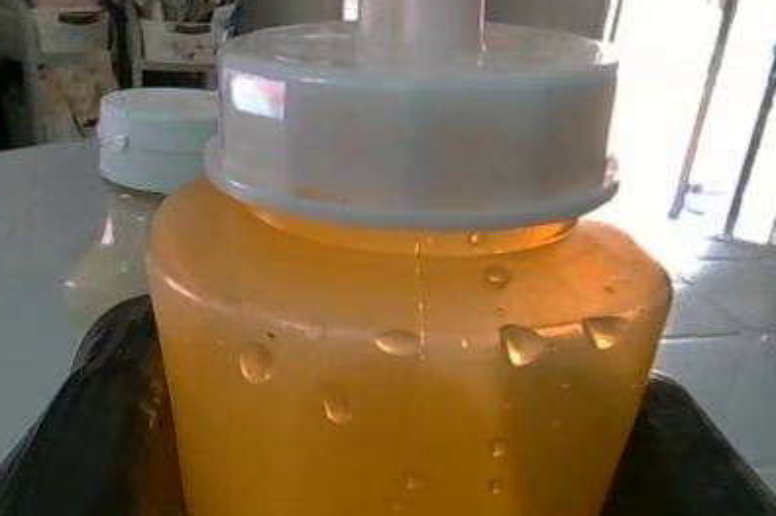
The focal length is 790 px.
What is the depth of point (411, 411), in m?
0.060
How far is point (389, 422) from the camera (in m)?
0.061
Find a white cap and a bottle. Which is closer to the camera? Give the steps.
White cap: at (156, 130), depth: about 16.5 cm
Bottle: at (409, 350), depth: about 5.8 cm
Depths: 5.8 < 16.5
Answer: bottle
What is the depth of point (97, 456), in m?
0.062
